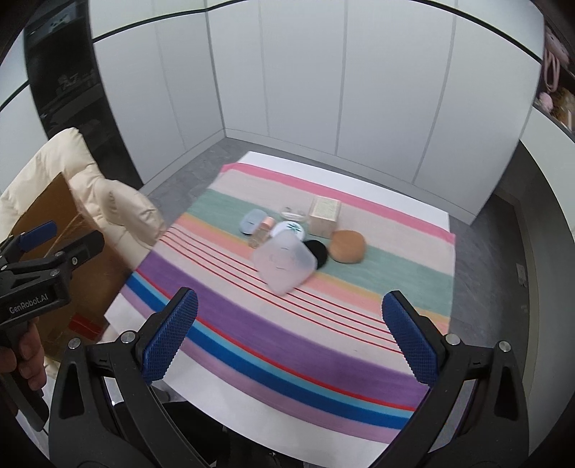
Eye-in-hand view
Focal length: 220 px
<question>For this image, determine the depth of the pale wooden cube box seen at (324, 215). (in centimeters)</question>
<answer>Approximately 35.4 cm.</answer>
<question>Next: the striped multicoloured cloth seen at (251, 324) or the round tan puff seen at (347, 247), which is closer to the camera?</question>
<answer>That's the striped multicoloured cloth.</answer>
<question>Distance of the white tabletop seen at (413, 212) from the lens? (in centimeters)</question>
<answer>42.0 cm, roughly.</answer>
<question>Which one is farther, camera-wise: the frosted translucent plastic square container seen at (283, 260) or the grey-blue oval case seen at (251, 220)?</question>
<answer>Farther: the grey-blue oval case</answer>
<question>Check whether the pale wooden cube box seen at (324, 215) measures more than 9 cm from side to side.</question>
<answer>no</answer>
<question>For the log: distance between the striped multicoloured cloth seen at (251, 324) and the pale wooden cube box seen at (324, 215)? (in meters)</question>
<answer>roughly 0.202 m</answer>
